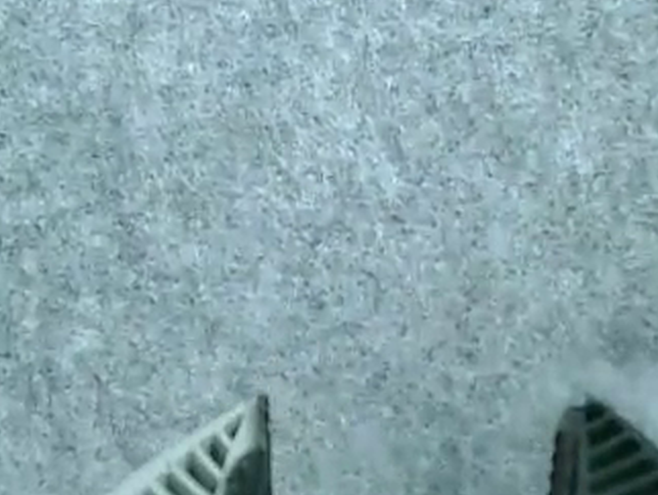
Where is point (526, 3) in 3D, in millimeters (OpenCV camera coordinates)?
(44, -54, 206)

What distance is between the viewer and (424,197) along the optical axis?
204 millimetres

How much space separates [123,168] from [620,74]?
11.2 centimetres

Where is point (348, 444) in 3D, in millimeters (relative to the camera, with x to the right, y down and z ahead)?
(4, 44, 203)

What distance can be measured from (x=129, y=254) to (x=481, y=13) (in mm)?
94

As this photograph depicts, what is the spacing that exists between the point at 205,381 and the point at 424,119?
7.5 centimetres

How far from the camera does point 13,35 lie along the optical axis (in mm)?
199

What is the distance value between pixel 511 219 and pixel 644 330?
0.130 feet

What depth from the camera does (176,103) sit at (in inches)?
7.91

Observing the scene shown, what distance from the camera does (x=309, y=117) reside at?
203mm

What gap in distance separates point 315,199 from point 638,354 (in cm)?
8.1

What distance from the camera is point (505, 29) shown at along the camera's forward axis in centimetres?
20.6

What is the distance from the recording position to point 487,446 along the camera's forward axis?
0.205 metres

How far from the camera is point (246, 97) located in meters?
0.202

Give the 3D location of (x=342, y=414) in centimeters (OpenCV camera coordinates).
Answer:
(0.3, 3.7, 20.3)

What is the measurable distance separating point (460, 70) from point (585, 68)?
2.8 cm

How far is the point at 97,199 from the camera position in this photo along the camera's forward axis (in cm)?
20.0

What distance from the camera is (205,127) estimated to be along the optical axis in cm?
20.1
